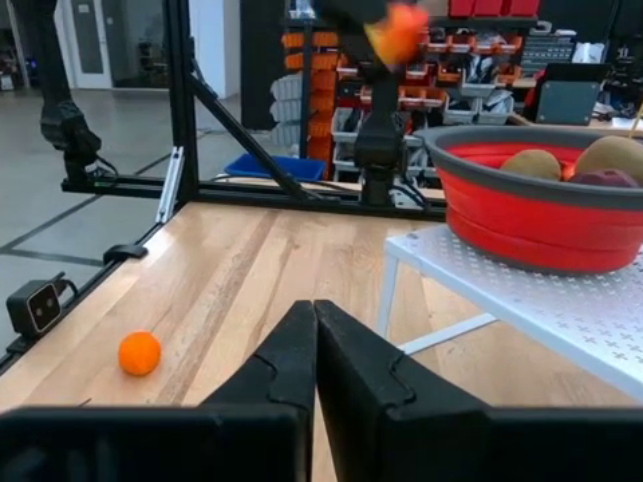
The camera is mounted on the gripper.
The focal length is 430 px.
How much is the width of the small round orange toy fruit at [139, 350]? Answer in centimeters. 3.9 centimeters
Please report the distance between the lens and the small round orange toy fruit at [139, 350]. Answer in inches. 16.3 inches
